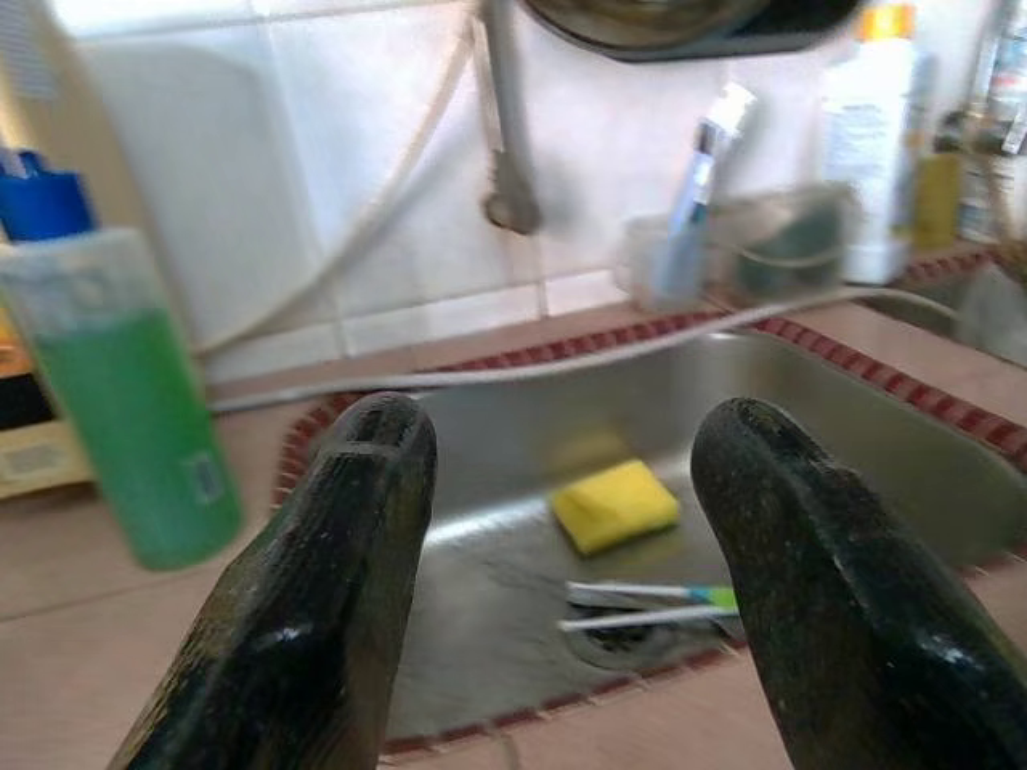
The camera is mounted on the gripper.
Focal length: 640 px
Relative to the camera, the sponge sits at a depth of fifty-five centimetres.
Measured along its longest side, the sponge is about ten centimetres.
